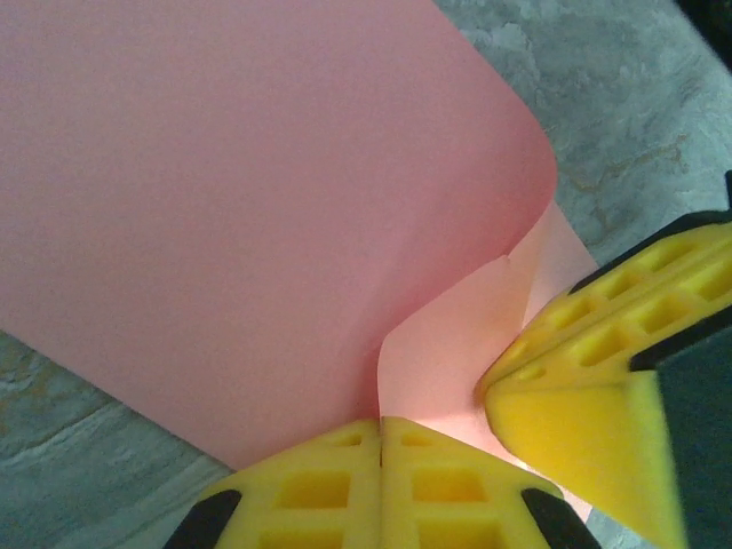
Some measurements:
Prompt: Does the spot at (503, 475) appear closer to the camera than the spot at (538, 336) in this picture? (Y/N)
Response: Y

Prompt: distance camera the sheet at (229, 206)
A rough figure will do. Reply in plain English.
Response: It's roughly 8 cm from the lens.

Prompt: Using depth, how far is the spot at (44, 90) from the sheet at (229, 206)? A rough figure will do. Reply in plain English.
Response: That's roughly 3 cm.

Prompt: What's the depth of the spot at (296, 347) in this frame? A rough figure will do. Reply in plain English.
Response: The camera is 9 cm from the spot at (296, 347).

Prompt: Please give distance of the spot at (538, 336) from the spot at (270, 405). A rough figure will do. Reply in plain English.
Response: 6 cm

Prompt: What is the distance between the camera and the spot at (176, 404)? A rough figure will do. Reply in plain English.
Response: Roughly 8 cm.

Prompt: depth from camera for the spot at (44, 90)
A rough figure will do. Reply in plain English.
Response: It's roughly 7 cm from the lens.

